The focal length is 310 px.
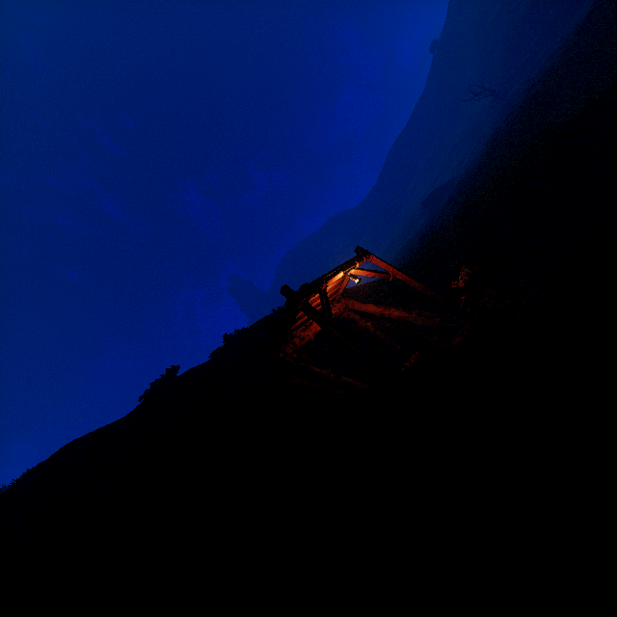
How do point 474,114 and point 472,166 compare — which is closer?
point 472,166

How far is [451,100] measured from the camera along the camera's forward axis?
75.1 metres

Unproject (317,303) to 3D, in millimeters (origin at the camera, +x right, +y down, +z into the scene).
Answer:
(318, -184, 10695)

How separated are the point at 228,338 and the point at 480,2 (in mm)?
81696

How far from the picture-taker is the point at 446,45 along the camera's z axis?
71.1m

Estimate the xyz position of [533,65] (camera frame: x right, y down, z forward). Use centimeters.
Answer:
(3005, -3250, 4119)

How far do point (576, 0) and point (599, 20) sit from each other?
25155 mm

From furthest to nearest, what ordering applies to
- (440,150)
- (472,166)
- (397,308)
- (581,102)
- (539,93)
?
(440,150)
(472,166)
(539,93)
(581,102)
(397,308)

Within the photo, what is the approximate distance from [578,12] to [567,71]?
26.1 meters

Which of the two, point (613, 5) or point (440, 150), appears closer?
point (613, 5)

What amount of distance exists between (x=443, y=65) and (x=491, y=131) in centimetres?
4447

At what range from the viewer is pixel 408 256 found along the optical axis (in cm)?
3531

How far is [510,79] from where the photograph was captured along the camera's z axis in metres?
48.8

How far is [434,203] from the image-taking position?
52281mm

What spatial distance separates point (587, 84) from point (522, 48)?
39806 millimetres

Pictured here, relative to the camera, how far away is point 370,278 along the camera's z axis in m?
76.9

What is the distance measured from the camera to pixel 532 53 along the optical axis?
141ft

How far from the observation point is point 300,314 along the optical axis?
32.3ft

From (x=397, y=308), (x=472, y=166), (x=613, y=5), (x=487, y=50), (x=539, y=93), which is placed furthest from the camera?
(x=487, y=50)

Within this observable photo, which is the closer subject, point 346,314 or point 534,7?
point 346,314

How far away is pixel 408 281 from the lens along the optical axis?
1130 centimetres

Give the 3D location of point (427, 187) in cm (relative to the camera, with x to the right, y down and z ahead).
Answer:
(2776, -2821, 7194)

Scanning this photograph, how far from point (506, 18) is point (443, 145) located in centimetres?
2724
